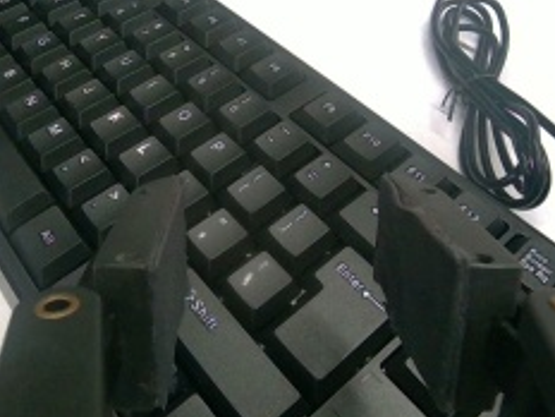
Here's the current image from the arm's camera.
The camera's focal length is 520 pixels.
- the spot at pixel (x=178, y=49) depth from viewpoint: 0.195 metres
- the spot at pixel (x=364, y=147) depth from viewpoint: 0.168 metres
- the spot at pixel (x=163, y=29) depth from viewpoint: 0.202 metres
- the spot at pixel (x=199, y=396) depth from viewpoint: 0.130 metres
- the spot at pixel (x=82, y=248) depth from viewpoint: 0.147 metres
